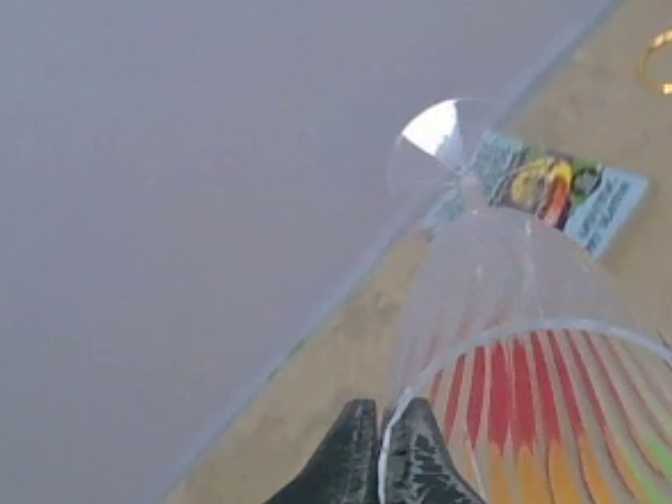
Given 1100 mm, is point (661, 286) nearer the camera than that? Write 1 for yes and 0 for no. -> 1
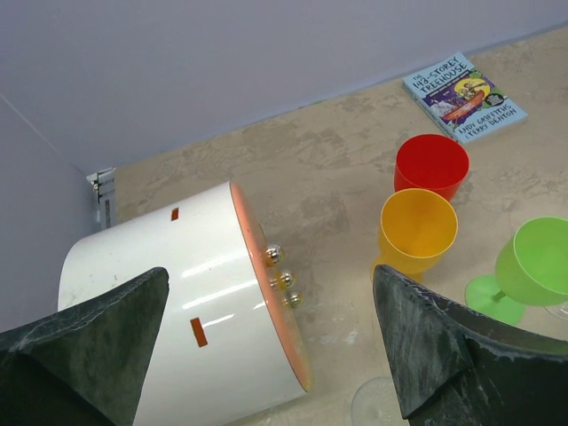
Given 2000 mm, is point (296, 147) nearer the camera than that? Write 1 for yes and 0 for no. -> 1
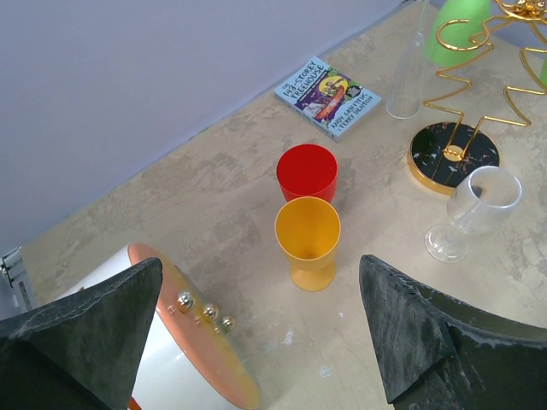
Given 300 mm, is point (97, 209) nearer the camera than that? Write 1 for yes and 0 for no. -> 0
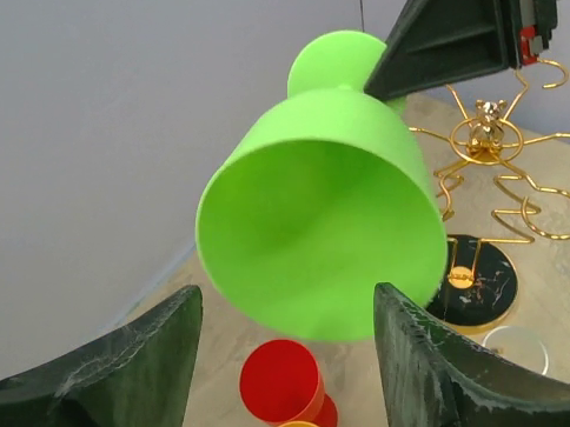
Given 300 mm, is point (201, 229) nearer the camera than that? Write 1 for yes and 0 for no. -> 1
